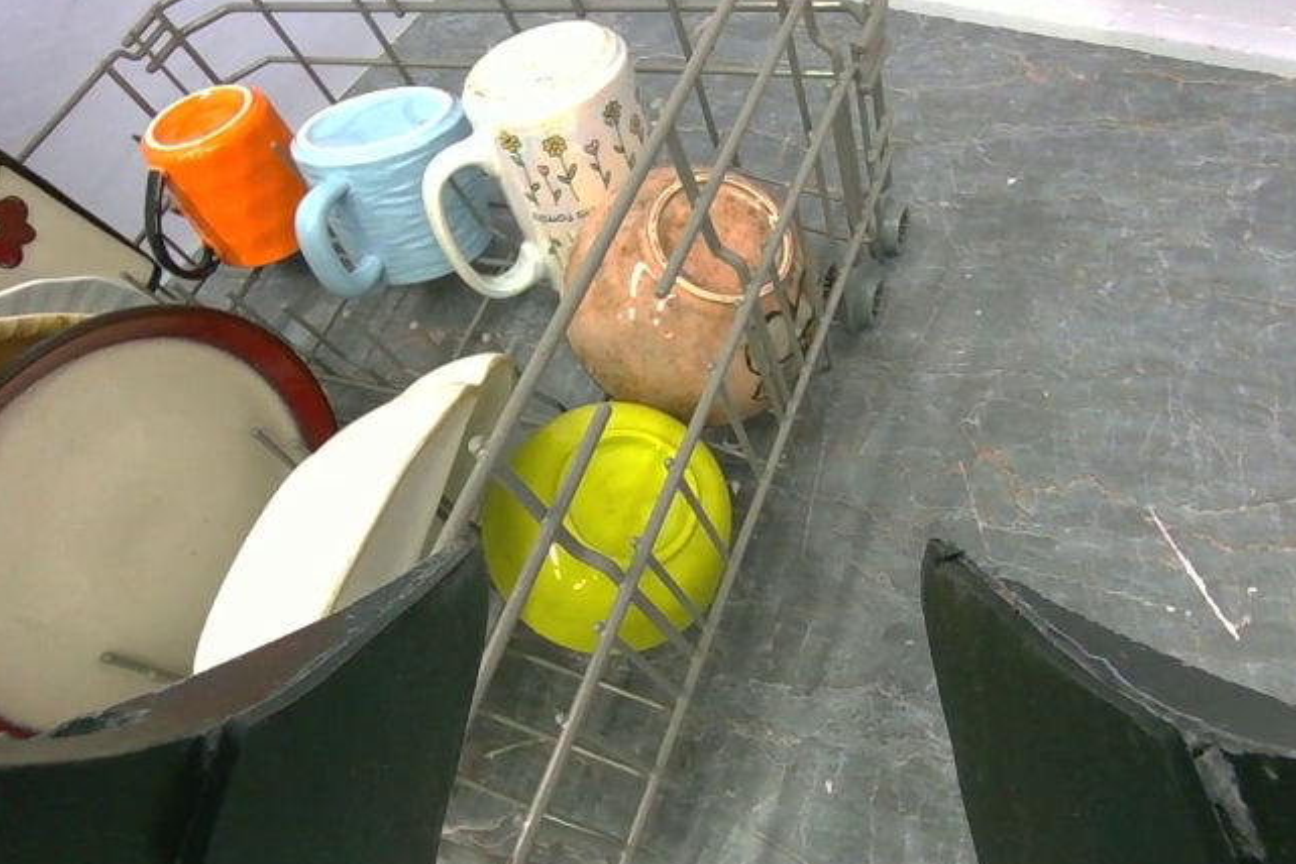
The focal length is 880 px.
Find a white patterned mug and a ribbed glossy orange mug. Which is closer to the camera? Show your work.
White patterned mug: at (554, 110), depth ~ 40.8 cm
Ribbed glossy orange mug: at (214, 144), depth ~ 52.2 cm
Compare the depths: 40.8 < 52.2
Answer: white patterned mug
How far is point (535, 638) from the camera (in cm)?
45.3
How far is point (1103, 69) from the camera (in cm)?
53.9
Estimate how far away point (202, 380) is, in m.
0.382
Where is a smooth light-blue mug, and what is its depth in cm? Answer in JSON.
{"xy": [368, 144], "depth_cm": 48.2}
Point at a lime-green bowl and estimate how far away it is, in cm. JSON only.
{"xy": [624, 479], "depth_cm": 35.4}
